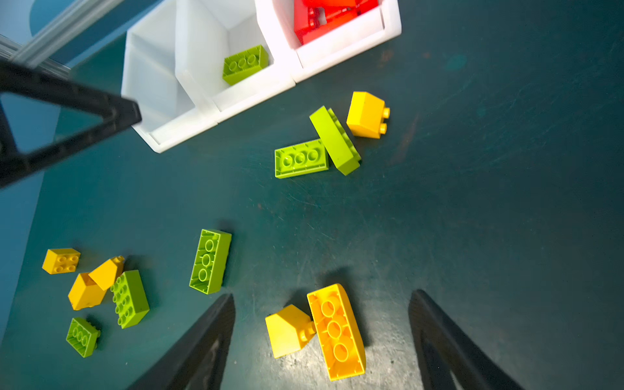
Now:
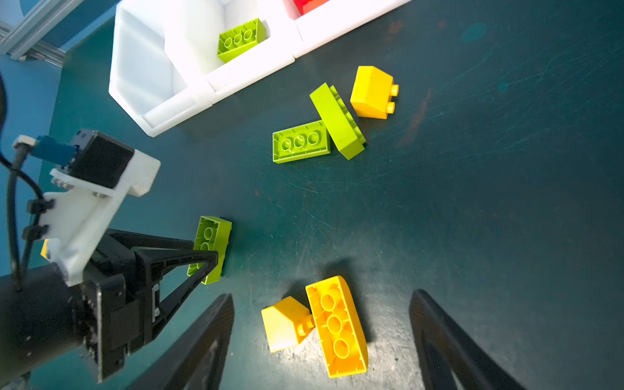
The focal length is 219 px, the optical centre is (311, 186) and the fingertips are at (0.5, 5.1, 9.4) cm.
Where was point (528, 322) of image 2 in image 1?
[509, 323]
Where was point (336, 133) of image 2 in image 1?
[334, 151]
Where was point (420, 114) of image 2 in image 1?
[409, 134]
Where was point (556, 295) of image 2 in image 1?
[532, 298]
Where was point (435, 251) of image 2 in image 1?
[425, 259]
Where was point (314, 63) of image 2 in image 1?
[313, 87]
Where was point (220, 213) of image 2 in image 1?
[221, 225]
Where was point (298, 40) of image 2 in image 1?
[299, 67]
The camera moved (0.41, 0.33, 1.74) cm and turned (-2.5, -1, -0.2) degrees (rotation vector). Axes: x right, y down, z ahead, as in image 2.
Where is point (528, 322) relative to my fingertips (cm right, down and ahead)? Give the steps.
In image 1: (509, 323)
Lens distortion: small
Corrected for the turn = (509, 323) rotated by (2.5, 1, 0.2) degrees = (510, 313)
Disparity in x = 510 - 528 = -18 px
Pixels from centre = 510 - 311 = 199 px
Depth = (focal length × move right - pixels from centre × move ahead) / disparity = (219 × 0.41 - 199 × 1.74) / (-18) = (89.79 - 346.26) / (-18) = -256.47 / (-18) = 14.2 cm
Right of the camera ≈ 14.2 cm
Down from the camera ≈ 8.2 cm
Offset = (right, down, depth) - fingertips = (14.2, 8.2, 14.2) - (0.5, 5.1, 9.4) = (13.7, 3.1, 4.8) cm
Would the fingertips close on that exact spot? no
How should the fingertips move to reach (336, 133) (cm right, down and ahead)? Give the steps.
In image 1: (334, 151)
Lens distortion: small
Corrected for the turn = (334, 151) rotated by (2.5, 1, 0.2) degrees = (338, 141)
Disparity in y = 141 - 133 = 8 px, too small to triangulate
Depth ≈ 19.7 cm
Right of the camera ≈ 2.3 cm
Down from the camera ≈ -4.5 cm
Offset = (right, down, depth) - fingertips = (2.3, -4.5, 19.7) - (0.5, 5.1, 9.4) = (1.8, -9.6, 10.3) cm
Would the fingertips close on that exact spot? no
